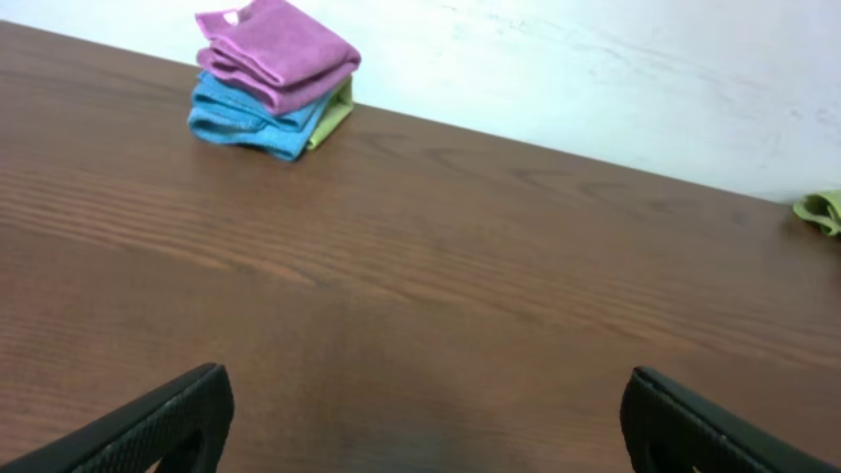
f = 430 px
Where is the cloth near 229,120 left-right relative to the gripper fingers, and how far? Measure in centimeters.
left by 19.2 centimeters
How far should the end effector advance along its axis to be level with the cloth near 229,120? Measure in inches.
about 14.0 inches
